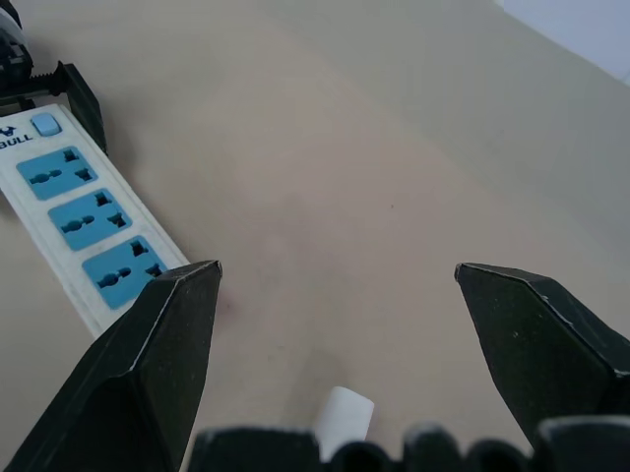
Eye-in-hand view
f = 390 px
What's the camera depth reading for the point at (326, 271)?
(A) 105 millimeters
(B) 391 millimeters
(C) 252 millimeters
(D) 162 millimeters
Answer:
C
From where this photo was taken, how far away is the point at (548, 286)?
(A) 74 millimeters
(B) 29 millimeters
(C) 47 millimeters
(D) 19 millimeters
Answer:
A
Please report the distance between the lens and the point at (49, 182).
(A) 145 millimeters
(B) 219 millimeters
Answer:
B
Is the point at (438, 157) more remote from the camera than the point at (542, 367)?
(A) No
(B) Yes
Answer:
B
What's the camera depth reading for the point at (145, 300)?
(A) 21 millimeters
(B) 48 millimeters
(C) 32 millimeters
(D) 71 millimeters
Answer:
D
